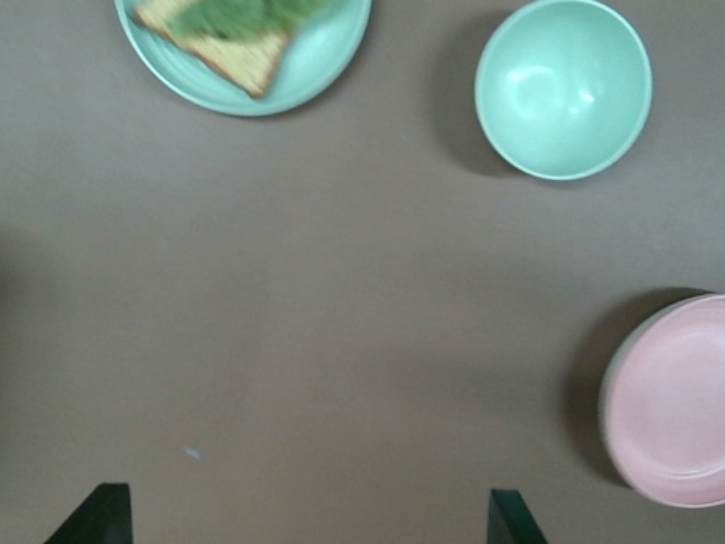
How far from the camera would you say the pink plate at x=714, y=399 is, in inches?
roughly 21.6 inches
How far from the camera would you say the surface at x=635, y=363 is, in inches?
roughly 21.0 inches
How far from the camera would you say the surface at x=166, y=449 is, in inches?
roughly 21.5 inches
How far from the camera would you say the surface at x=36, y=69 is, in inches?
roughly 19.4 inches
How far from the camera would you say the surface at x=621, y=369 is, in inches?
roughly 20.3 inches
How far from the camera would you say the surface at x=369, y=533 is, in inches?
roughly 22.4 inches
